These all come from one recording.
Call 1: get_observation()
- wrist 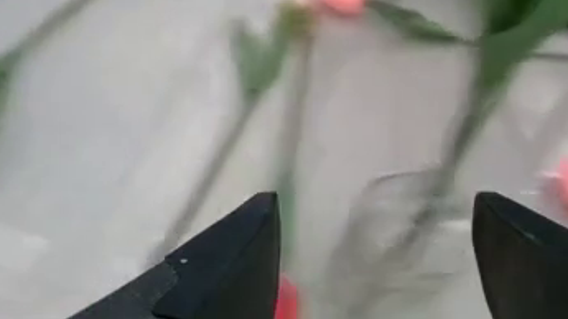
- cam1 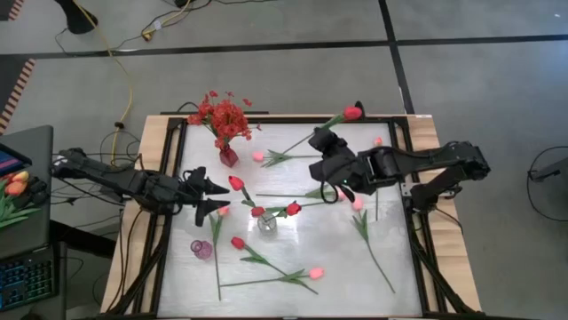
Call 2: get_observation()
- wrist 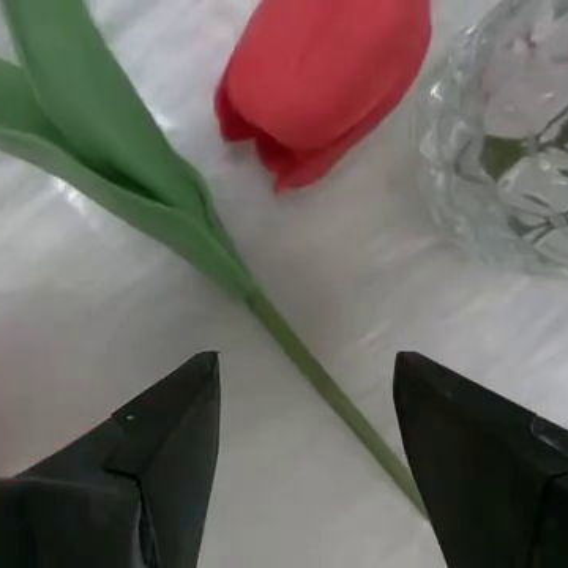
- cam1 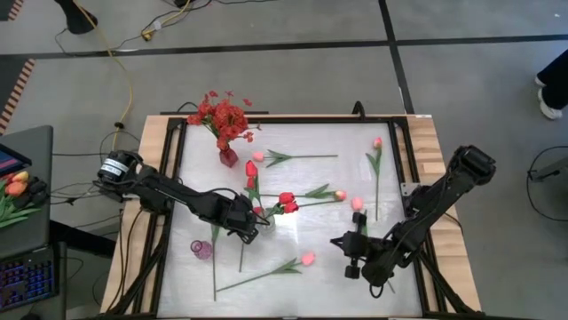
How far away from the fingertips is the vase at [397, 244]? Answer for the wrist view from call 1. From the fingertips, the distance to the vase at [397, 244] comes to 136 mm.
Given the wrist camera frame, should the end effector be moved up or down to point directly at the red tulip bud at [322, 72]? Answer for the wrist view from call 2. As shown by the wrist cam, the gripper reaches the red tulip bud at [322, 72] in aim by moving up.
